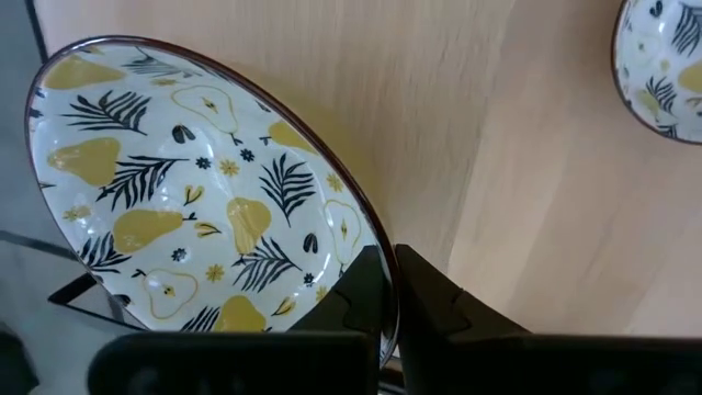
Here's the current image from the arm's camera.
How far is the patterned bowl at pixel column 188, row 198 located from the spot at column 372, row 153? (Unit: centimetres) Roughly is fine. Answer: 8 centimetres
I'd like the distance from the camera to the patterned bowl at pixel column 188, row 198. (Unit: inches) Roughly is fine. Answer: 6 inches
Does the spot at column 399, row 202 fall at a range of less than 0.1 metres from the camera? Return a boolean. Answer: False
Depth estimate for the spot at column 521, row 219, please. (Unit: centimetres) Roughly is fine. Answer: 30 centimetres
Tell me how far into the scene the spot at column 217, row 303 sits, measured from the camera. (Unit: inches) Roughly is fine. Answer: 6 inches
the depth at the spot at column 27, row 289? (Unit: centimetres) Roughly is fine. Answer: 171 centimetres
